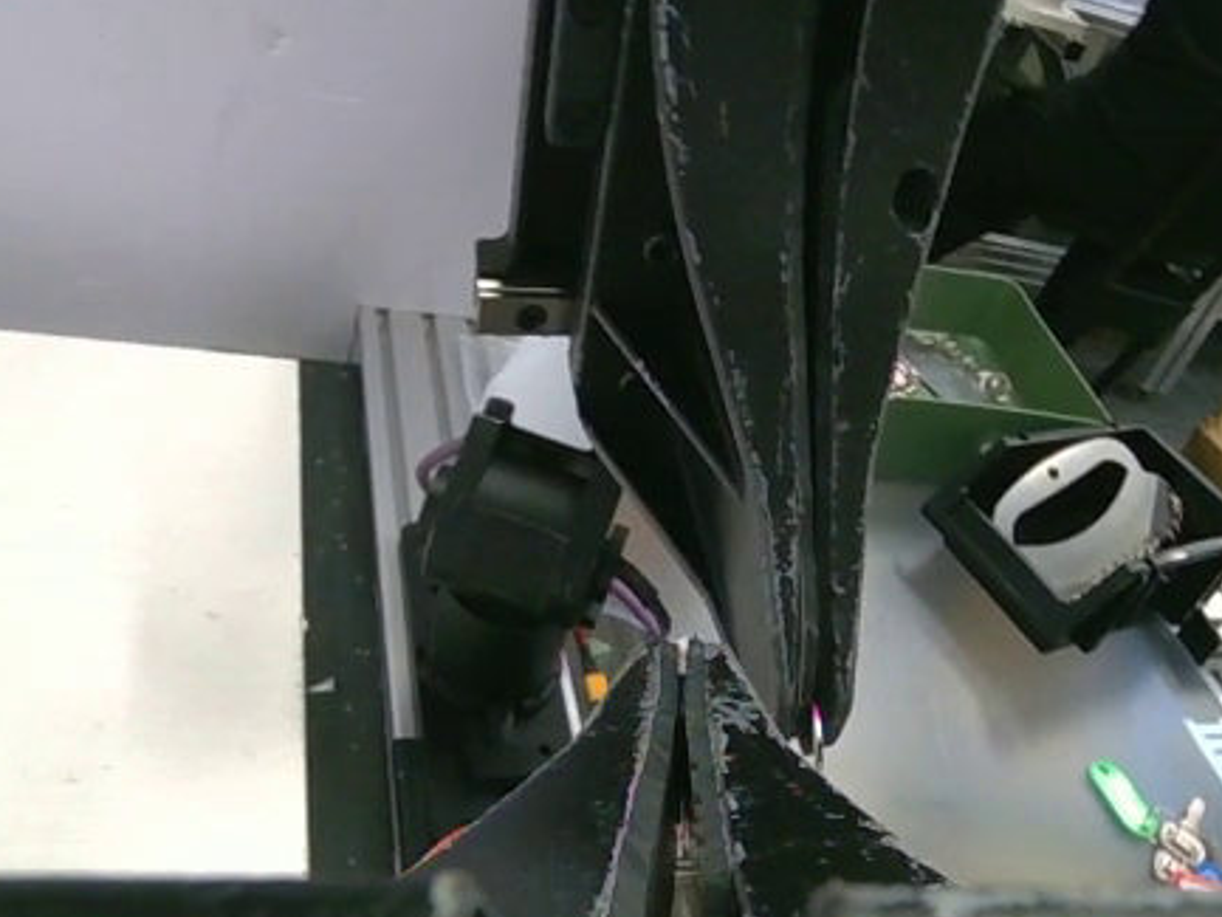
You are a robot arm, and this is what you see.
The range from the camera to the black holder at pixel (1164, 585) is 753 millimetres.
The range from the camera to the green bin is 980 millimetres.
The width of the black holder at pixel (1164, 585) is 194 millimetres.
